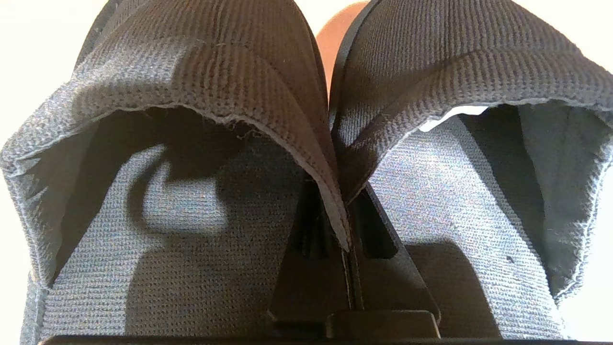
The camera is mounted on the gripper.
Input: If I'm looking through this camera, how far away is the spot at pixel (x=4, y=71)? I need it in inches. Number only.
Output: 12.0
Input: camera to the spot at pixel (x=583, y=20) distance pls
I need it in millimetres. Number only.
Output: 274
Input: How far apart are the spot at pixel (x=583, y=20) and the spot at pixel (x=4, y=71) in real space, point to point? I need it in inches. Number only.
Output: 21.7
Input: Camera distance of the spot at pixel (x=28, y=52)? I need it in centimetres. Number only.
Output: 30.0
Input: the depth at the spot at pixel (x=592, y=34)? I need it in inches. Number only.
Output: 10.9
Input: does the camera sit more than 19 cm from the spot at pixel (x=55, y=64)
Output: Yes.
